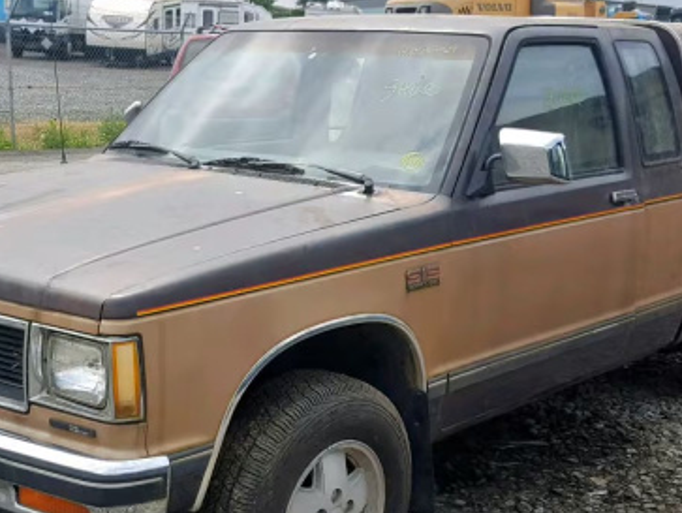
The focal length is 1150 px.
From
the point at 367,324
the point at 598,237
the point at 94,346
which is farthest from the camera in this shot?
the point at 598,237

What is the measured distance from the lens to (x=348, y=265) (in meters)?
3.50

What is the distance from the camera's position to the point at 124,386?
2.92m

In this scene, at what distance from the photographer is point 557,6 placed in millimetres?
14162

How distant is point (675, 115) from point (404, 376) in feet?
6.92

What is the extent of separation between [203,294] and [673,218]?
2.69 m

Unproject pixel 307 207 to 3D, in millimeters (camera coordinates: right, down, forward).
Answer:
(-109, -157, 3717)

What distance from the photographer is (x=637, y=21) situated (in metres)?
5.32

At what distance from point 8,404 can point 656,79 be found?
3.31 m

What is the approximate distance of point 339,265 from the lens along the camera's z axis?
347cm

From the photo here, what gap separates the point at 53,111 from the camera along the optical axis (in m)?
21.5

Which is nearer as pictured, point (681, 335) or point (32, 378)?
point (32, 378)

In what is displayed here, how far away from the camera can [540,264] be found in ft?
14.1

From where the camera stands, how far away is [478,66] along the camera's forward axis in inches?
167

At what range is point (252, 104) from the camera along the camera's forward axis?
454cm

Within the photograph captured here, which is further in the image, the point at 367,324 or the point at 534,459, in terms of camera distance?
the point at 534,459

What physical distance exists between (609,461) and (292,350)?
2186 millimetres

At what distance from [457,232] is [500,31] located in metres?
0.93

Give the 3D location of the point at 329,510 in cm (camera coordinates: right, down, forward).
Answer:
(-3, 78, 351)

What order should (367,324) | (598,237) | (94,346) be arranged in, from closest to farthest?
1. (94,346)
2. (367,324)
3. (598,237)

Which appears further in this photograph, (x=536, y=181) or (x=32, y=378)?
(x=536, y=181)

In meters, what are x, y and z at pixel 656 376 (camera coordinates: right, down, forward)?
(1.78, 0.68, 6.53)

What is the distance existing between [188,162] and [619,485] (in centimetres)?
226
